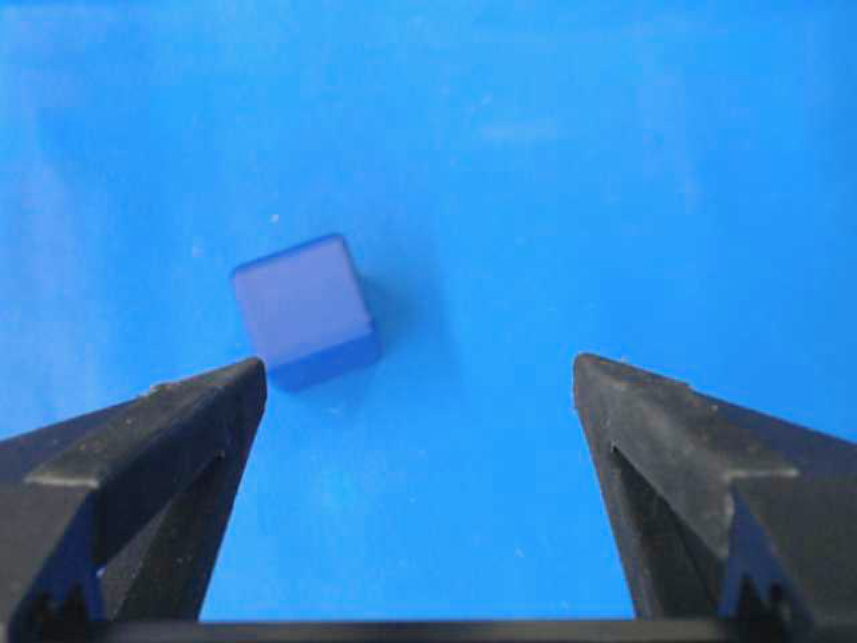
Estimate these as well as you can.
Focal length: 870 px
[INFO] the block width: 39 mm.
